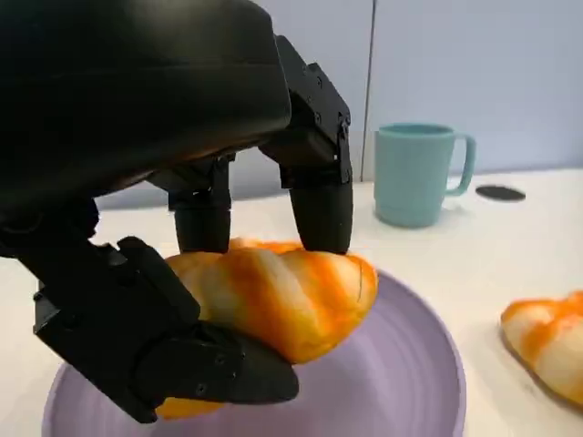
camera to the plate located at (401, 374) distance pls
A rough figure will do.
19 centimetres
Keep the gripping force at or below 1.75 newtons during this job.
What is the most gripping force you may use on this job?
The most I may use is 1.75 newtons.
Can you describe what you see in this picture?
A black gripper is holding an orange and cream bread-like item over a purple plate, with a light teal mug and another similar item on the pale surface nearby.
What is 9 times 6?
9 times 6 is 54.
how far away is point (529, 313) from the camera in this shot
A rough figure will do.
20 centimetres
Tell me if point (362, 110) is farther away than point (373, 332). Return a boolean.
true
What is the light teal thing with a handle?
It is a mug.
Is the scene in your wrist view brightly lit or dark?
Brightly lit.
